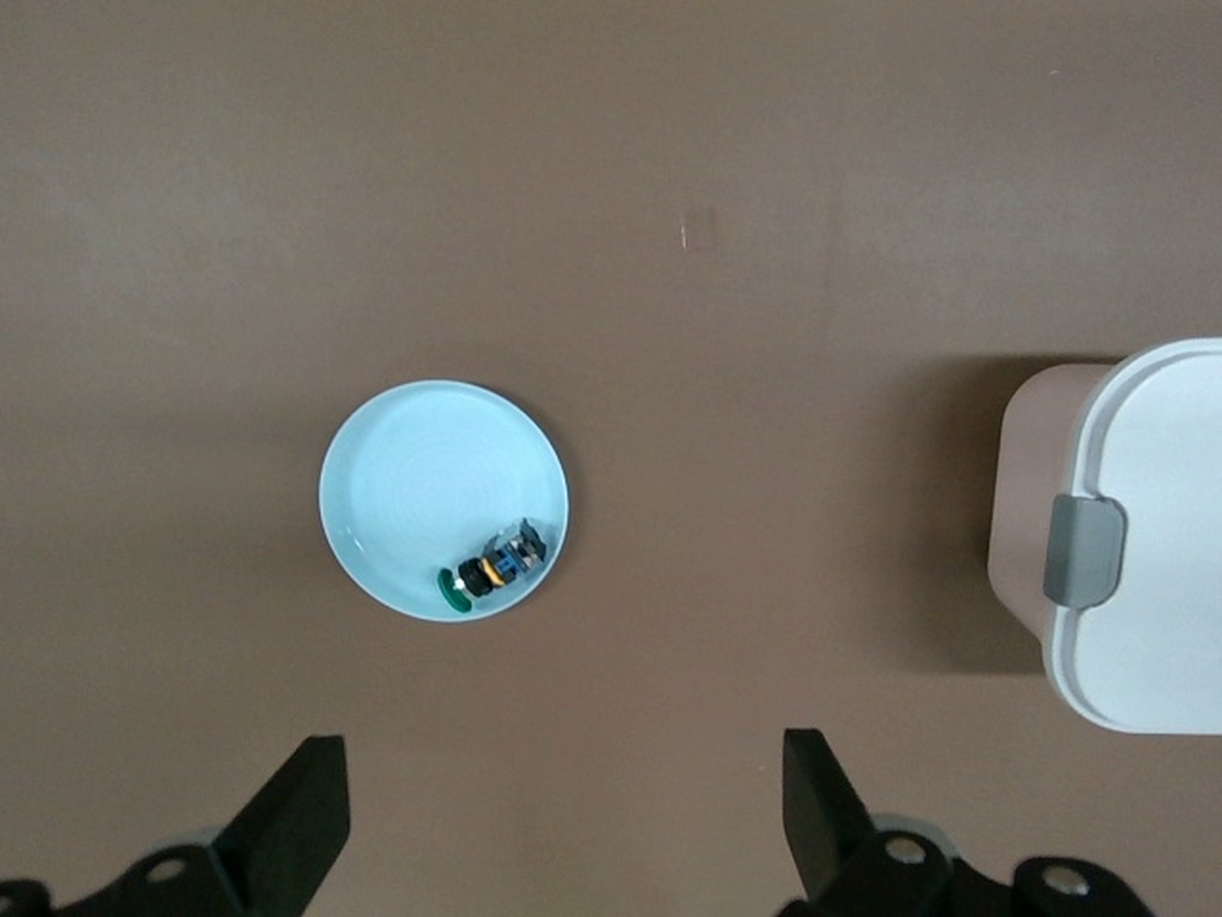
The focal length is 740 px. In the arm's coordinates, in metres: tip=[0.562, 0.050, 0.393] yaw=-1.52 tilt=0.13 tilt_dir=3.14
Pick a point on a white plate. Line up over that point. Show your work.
White plate: at (434, 467)
Going straight down, the gripper lands at: (606, 433)
Error right in the image ≈ -0.130 m
Error up in the image ≈ -0.023 m
Image right, in the arm's axes = (cos(yaw), sin(yaw)) = (cos(-1.52), sin(-1.52)) = (0.051, -0.999)
Image up, in the arm's axes = (-sin(yaw), cos(yaw)) = (0.999, 0.051)
Move = error right × image right + error up × image up = -0.130 × (0.051, -0.999) + (-0.023) × (0.999, 0.051) = (-0.030, 0.129) m
Target = tip + move = (0.562, 0.050) + (-0.030, 0.129) = (0.532, 0.179) m
Distance to move = √((-0.030)² + 0.129²) = 0.132 m
Lined up before moving (within 0.02 m)? 0.132 ≥ 0.02, so no
